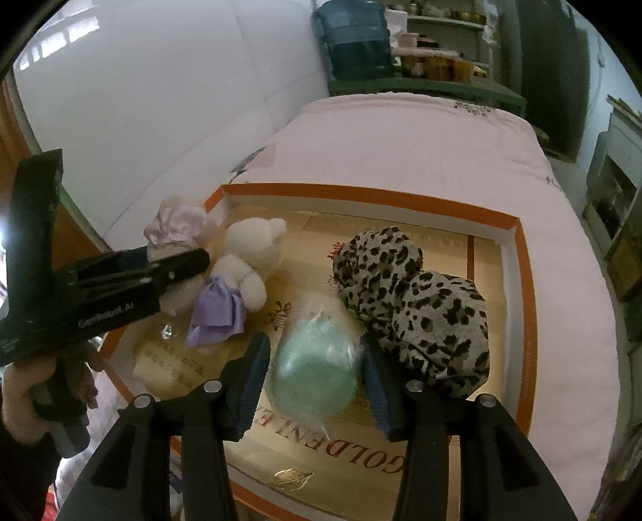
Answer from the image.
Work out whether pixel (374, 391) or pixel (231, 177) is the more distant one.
Pixel (231, 177).
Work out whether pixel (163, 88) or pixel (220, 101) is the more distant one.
Pixel (220, 101).
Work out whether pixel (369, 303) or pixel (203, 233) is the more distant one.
Pixel (203, 233).
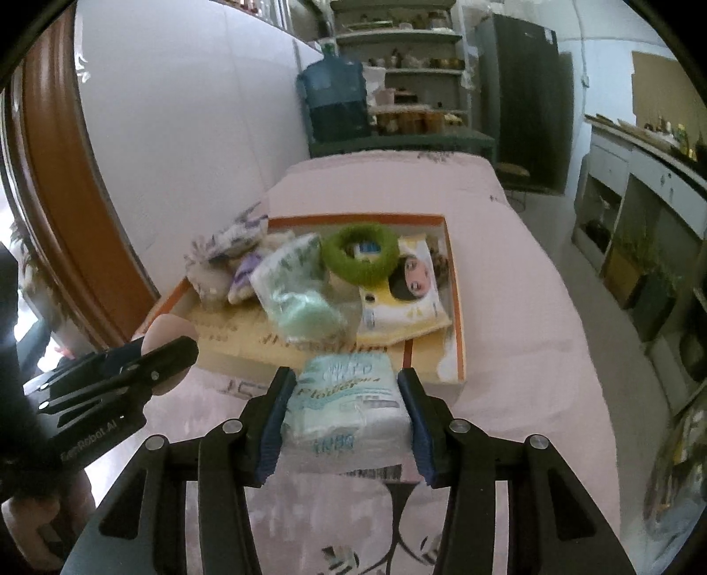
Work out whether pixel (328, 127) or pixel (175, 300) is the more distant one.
Pixel (328, 127).
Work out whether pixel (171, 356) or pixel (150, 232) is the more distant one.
Pixel (150, 232).
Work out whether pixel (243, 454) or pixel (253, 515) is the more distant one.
Pixel (253, 515).
